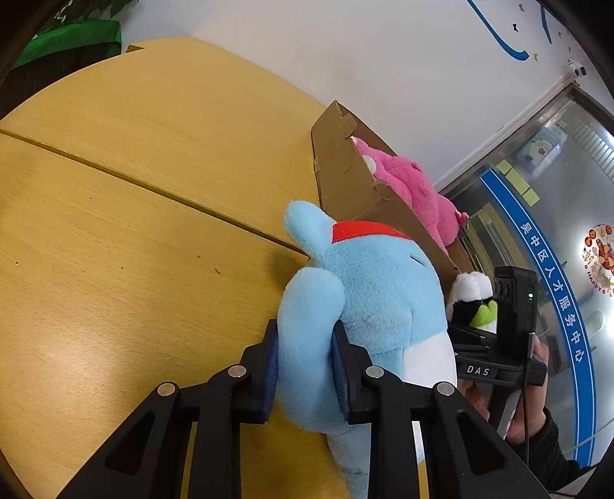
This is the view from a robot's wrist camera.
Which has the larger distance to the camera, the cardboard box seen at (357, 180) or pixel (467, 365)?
the cardboard box seen at (357, 180)

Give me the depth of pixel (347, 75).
651 millimetres

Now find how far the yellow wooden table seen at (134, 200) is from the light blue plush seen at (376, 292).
166 millimetres

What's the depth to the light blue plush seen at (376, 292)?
114 millimetres

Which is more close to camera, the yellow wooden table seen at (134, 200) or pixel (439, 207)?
the yellow wooden table seen at (134, 200)

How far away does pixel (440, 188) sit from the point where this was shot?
1069 millimetres

